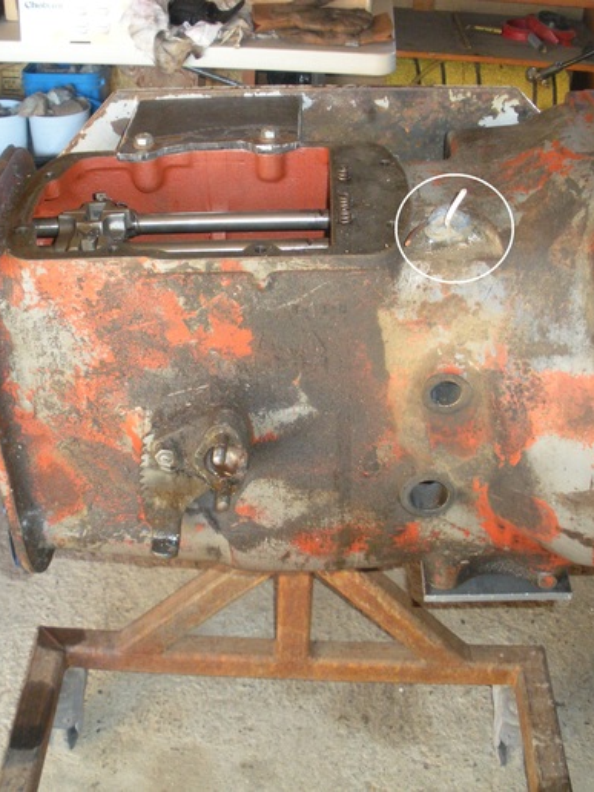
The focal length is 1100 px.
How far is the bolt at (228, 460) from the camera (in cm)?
116.0
